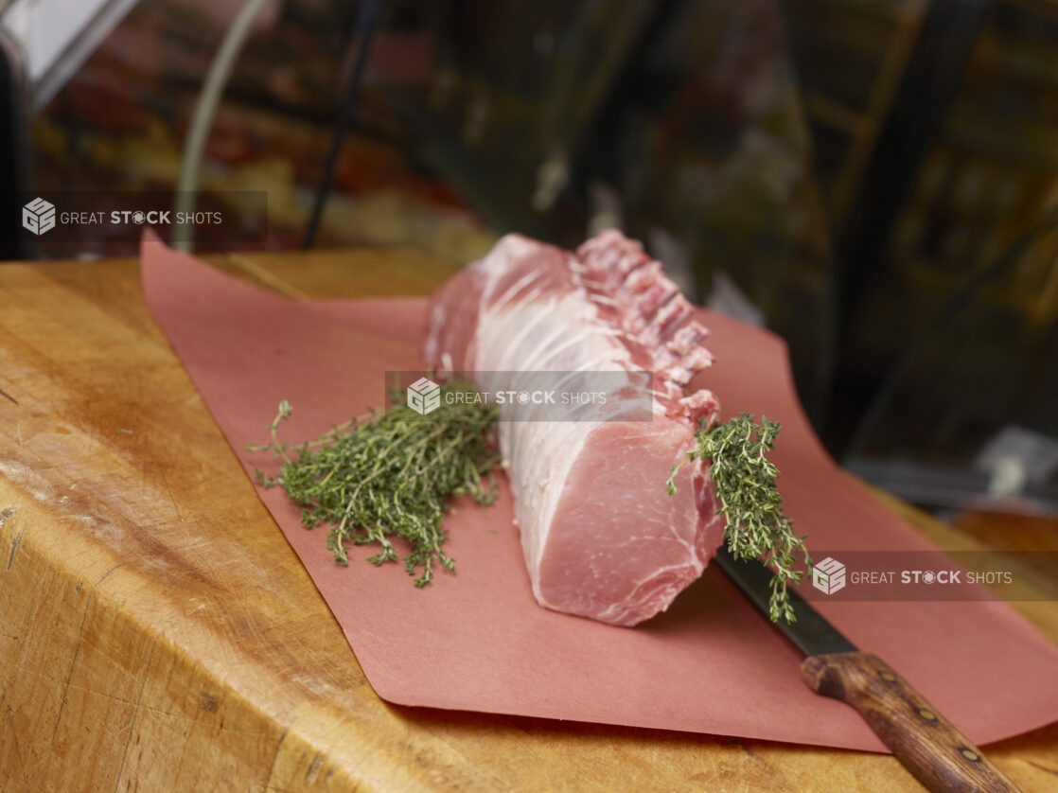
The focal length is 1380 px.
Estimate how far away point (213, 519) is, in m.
0.828
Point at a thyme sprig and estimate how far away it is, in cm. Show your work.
Position in the image: (389, 477)
Edge pixels: (260, 484), (498, 462)
Size in pixels = sqrt((498 - 260)^2 + (484 - 462)^2) = 239 px
Actual size ≈ 15.0 cm
Depth = focal length * actual size / size in pixels = 1380 * 15.0 / 239 = 86.6 cm
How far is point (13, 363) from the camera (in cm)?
93.1
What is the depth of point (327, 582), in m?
0.796
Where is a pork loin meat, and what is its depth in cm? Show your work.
Position in the image: (590, 462)
Edge pixels: (539, 243), (651, 614)
Size in pixels = sqrt((651 - 539)^2 + (614 - 243)^2) = 388 px
Actual size ≈ 24.0 cm
Depth = focal length * actual size / size in pixels = 1380 * 24.0 / 388 = 85.4 cm
